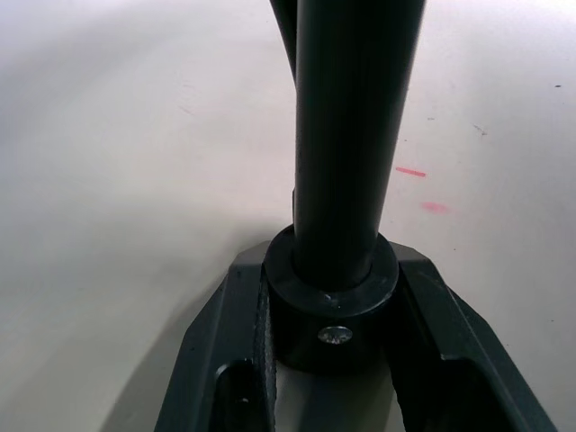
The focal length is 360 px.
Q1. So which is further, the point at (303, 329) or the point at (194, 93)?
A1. point at (194, 93)

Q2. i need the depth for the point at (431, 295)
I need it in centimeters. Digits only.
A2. 6.5

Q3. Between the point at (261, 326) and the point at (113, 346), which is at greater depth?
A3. point at (113, 346)

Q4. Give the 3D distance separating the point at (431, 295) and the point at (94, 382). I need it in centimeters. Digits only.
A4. 7.9

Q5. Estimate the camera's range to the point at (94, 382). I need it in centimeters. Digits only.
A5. 8.4

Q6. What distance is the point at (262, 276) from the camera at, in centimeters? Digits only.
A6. 7.2

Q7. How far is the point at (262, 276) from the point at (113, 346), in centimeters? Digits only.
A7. 4.7

